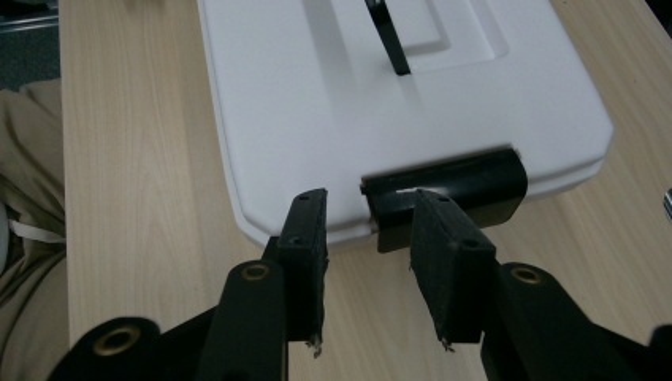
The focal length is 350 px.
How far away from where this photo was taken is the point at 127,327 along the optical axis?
5.8 cm

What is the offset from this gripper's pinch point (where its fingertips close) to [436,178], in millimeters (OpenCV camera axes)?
(34, -11, 33)

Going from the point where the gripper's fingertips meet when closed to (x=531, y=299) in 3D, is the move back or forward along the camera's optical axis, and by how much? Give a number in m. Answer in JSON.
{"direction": "back", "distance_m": 0.051}

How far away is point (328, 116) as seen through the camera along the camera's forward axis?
15.4 cm

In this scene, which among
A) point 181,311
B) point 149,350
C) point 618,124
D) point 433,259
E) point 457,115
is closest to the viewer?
point 149,350

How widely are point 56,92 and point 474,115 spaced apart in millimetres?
468

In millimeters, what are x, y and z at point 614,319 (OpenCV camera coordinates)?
(224, 104, 275)

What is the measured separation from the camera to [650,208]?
1.004 feet

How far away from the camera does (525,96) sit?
161 millimetres

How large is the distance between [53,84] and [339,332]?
439 mm

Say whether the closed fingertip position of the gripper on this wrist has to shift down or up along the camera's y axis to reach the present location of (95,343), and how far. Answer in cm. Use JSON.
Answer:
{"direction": "down", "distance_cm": 1.8}

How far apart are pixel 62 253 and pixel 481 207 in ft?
1.491

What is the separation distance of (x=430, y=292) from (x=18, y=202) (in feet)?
1.556

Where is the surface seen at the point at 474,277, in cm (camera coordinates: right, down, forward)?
(2.9, 1.8, 7.2)

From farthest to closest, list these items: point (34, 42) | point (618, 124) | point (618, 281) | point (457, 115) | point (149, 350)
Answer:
point (34, 42), point (618, 124), point (618, 281), point (457, 115), point (149, 350)

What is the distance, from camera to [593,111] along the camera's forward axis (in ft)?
0.523

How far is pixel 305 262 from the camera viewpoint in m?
0.073

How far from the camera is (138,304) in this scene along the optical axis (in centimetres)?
26.4

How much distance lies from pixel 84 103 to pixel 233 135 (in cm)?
25.1

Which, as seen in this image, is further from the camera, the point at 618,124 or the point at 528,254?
the point at 618,124

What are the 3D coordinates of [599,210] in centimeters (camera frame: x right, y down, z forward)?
(23.4, 1.8, 30.3)

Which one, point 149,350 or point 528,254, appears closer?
point 149,350

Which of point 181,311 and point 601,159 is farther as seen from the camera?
point 181,311

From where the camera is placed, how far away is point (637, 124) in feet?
1.088

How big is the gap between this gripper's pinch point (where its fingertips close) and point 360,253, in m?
0.175

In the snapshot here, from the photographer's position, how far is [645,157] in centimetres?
32.1

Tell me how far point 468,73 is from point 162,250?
0.835 feet
